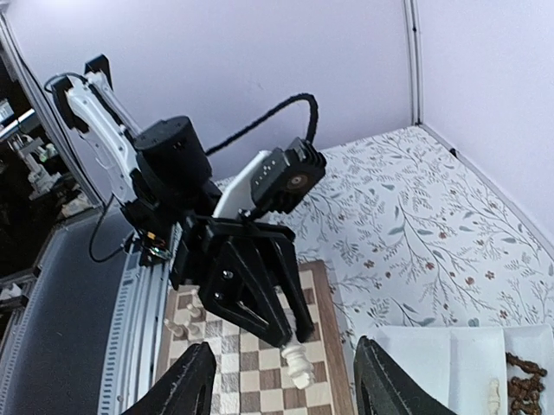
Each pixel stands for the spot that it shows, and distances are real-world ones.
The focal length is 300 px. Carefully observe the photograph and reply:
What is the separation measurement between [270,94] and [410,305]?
1.945 feet

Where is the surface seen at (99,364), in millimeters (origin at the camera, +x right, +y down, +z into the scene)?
(-337, 299, 428)

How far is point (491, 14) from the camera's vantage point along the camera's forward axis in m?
0.368

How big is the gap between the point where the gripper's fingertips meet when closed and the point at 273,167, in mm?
122

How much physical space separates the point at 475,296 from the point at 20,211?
1.692 metres

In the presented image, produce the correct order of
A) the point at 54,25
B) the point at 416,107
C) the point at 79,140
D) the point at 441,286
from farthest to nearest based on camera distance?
the point at 416,107 > the point at 79,140 > the point at 54,25 > the point at 441,286

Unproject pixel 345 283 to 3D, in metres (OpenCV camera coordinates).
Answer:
(0.110, 0.127, 0.463)

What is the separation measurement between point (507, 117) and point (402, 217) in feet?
1.001

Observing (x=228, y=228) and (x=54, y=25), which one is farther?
(x=54, y=25)

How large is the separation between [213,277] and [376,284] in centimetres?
32.4

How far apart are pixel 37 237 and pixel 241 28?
1.024 meters

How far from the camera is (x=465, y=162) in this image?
61.4 cm

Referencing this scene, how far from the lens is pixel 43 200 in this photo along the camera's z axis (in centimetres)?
107.0

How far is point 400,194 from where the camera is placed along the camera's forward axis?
1.911ft

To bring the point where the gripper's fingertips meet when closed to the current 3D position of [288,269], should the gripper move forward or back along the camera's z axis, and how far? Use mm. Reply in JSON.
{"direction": "forward", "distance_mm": 112}

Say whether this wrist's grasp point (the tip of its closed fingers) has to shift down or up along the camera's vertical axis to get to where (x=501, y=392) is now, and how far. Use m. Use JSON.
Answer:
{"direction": "down", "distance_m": 0.182}

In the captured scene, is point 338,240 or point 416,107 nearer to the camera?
point 338,240

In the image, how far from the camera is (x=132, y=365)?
422mm

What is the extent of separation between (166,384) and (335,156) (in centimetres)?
72.7

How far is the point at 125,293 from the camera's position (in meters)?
0.555

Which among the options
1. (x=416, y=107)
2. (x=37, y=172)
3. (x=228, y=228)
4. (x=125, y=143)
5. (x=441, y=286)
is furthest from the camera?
(x=37, y=172)

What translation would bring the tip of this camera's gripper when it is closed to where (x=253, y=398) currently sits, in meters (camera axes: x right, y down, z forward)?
(-0.034, 0.200, 0.236)

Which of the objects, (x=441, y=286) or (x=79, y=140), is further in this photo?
(x=79, y=140)

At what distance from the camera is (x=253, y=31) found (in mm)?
619

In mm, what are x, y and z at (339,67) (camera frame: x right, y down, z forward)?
(161, -363, 704)

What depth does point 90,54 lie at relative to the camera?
0.566 meters

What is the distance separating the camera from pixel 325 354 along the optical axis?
0.357m
